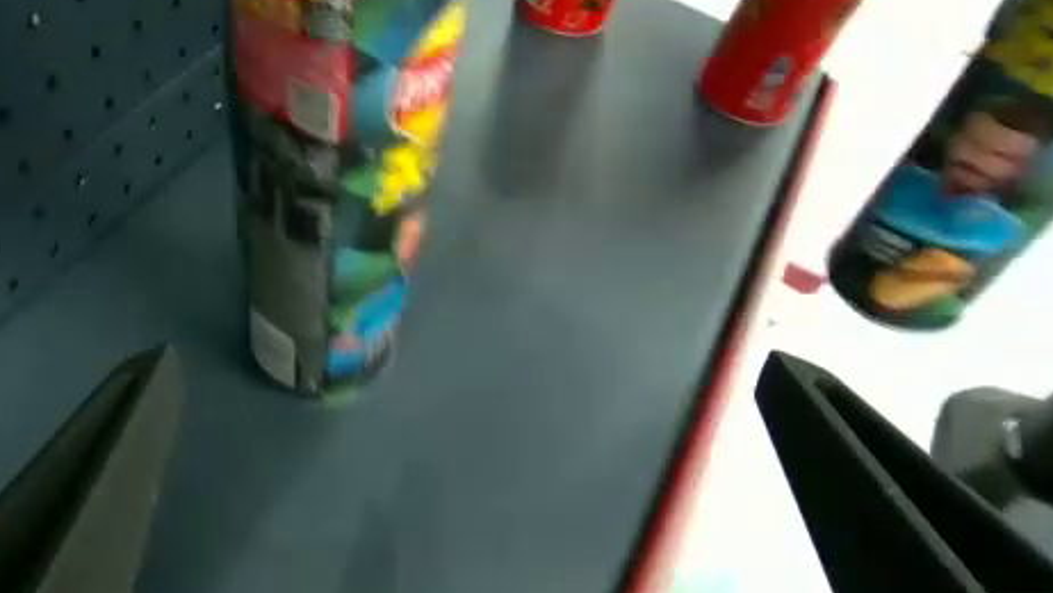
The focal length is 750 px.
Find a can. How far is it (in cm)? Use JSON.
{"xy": [340, 49], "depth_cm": 18.8}
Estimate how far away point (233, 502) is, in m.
0.305
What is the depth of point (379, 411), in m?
0.336
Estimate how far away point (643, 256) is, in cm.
40.5
